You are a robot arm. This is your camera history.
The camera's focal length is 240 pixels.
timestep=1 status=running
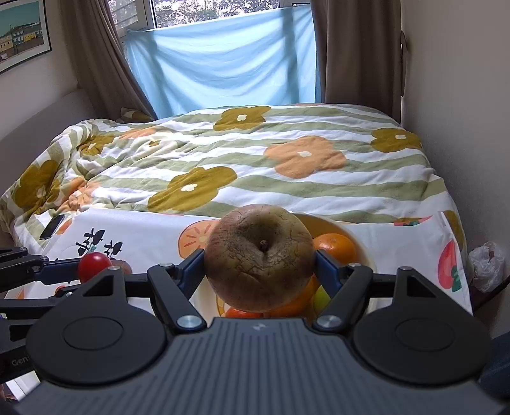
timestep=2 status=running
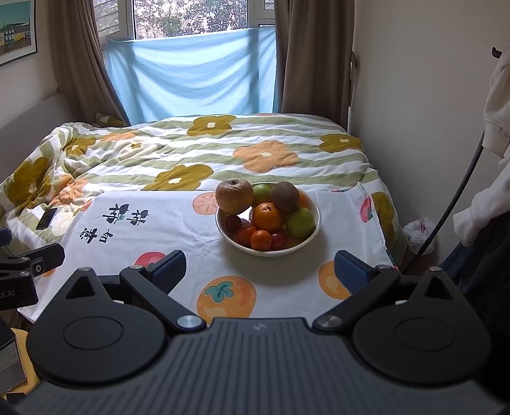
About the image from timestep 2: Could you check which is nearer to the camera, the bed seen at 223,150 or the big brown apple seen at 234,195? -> the big brown apple
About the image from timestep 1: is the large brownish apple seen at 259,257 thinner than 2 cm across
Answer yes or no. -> No.
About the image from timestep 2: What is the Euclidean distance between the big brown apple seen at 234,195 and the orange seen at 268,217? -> Roughly 7 cm in a straight line.
